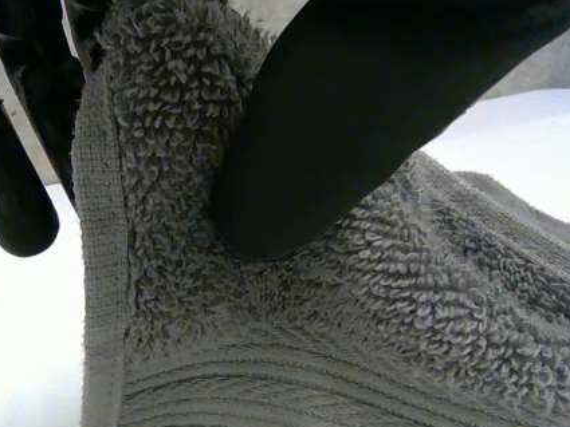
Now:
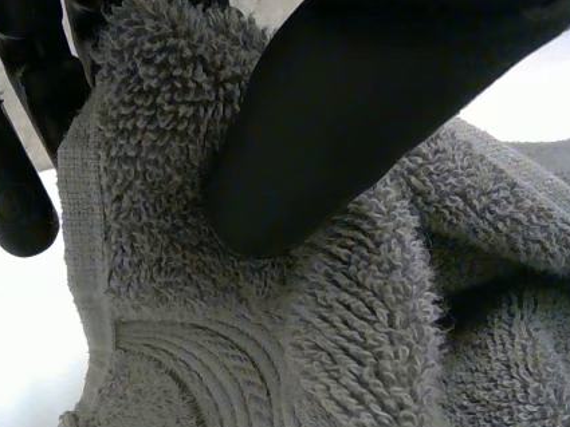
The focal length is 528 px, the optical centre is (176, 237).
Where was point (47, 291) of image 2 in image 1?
[34, 293]
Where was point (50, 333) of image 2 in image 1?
[31, 329]
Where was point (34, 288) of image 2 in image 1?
[23, 290]
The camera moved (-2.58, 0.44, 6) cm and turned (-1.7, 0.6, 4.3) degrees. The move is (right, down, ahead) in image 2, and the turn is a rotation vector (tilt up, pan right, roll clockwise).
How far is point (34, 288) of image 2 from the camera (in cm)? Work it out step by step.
In image 1: (23, 290)
Lens distortion: small
Without the rotation = (23, 290) rotated by (1.7, -0.6, -4.3) degrees = (21, 286)
Shift in x = 21 - 34 = -13 px
Pixels from centre = 21 - 176 = -155 px
Depth = (focal length · move right - pixels from centre · move ahead) / shift = (528 · (-2.58) - (-155) · 6) / (-13) = (-1362.24 - (-930)) / (-13) = -432.24 / (-13) = 33.2 cm
